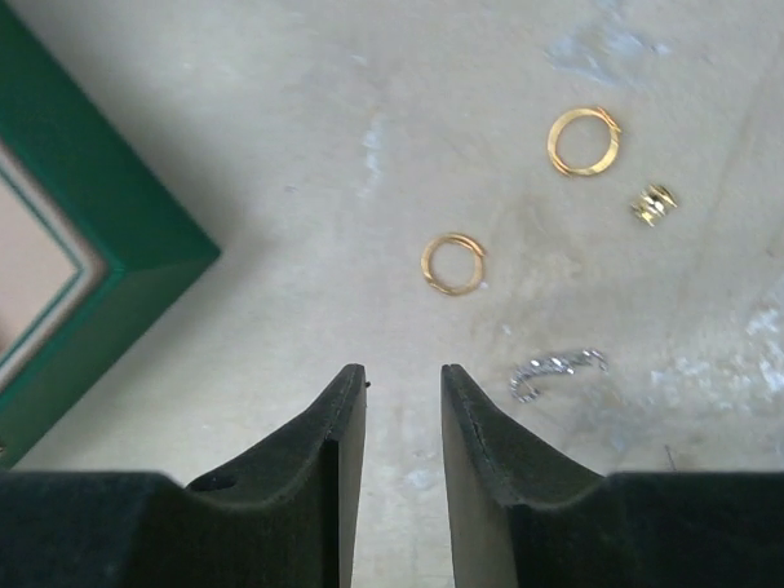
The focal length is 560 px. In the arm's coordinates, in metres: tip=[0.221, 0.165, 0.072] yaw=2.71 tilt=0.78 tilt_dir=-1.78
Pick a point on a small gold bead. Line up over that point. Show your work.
Small gold bead: at (652, 204)
Where the gripper would land: (439, 336)
Offset right in the picture ≈ 0.071 m
Offset up in the picture ≈ 0.048 m
Picture right, in the arm's axes = (cos(yaw), sin(yaw)) = (cos(2.71), sin(2.71)) = (-0.908, 0.418)
Picture up, in the arm's axes = (-sin(yaw), cos(yaw)) = (-0.418, -0.908)
Move = offset right × picture right + offset up × picture up = 0.071 × (-0.908, 0.418) + 0.048 × (-0.418, -0.908) = (-0.085, -0.014) m
Goal = tip + move = (0.221, 0.165) + (-0.085, -0.014) = (0.136, 0.151) m
Length of the move = √((-0.085)² + (-0.014)²) = 0.086 m
Lined up to begin with (within 0.02 m)? 0.086 ≥ 0.02, so no
